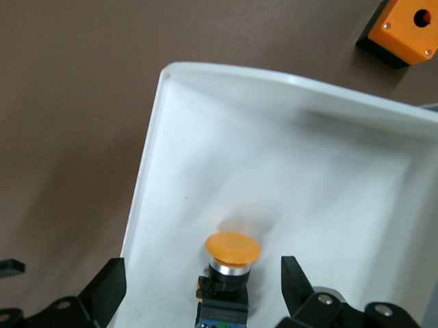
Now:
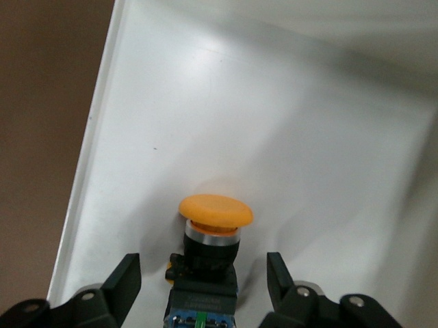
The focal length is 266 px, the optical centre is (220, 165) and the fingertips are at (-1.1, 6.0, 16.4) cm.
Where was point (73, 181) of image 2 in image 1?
[125, 221]
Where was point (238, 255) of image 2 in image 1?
[249, 278]
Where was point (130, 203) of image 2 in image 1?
[167, 238]
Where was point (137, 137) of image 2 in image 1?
[172, 189]
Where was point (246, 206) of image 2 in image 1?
[254, 243]
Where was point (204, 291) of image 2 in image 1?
[224, 307]
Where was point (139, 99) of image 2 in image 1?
[173, 161]
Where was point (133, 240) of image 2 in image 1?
[169, 266]
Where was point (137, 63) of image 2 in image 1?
[172, 135]
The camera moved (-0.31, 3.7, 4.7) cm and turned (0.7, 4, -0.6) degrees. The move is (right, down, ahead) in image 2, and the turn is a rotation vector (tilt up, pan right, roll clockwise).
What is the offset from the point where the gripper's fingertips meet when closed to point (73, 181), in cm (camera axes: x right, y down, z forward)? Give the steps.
In image 1: (125, 221)
Lens distortion: small
Corrected for the turn = (125, 221) rotated by (-0.7, -4, 0.6) degrees = (103, 225)
Shift in y = 225 − 181 = 44 px
Pixels from centre = 225 − 165 = 60 px
Depth = (focal length × move down − pixels from centre × move ahead) / shift = (266 × 3.7 − 60 × 4.7) / 44 = (984.2 − 282) / 44 = 702.2 / 44 = 16.0 cm
Right of the camera = (x − centre x) × depth / focal length = (73 − 220) × 16.0 / 266 = -8.8 cm
Down from the camera = (y − centre y) × depth / focal length = (181 − 165) × 16.0 / 266 = 1.0 cm
Offset = (right, down, depth) − fingertips = (-8.8, 1.0, 16.0) − (-1.1, 6.0, 16.4) = (-7.7, -5.0, -0.4) cm
Between the fingers? no
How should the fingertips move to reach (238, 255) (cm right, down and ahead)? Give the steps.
In image 1: (249, 278)
Lens distortion: small
Corrected for the turn = (249, 278) rotated by (-0.7, -4, 0.6) degrees = (229, 281)
Shift in y = 281 − 255 = 26 px
Pixels from centre = 281 − 165 = 116 px
Depth = (focal length × move down − pixels from centre × move ahead) / shift = (266 × 3.7 − 116 × 4.7) / 26 = (984.2 − 545.2) / 26 = 439 / 26 = 16.9 cm
Right of the camera = (x − centre x) × depth / focal length = (238 − 220) × 16.9 / 266 = 1.1 cm
Down from the camera = (y − centre y) × depth / focal length = (255 − 165) × 16.9 / 266 = 5.7 cm
Offset = (right, down, depth) − fingertips = (1.1, 5.7, 16.9) − (-1.1, 6.0, 16.4) = (2.2, -0.3, 0.5) cm
Between the fingers? maybe
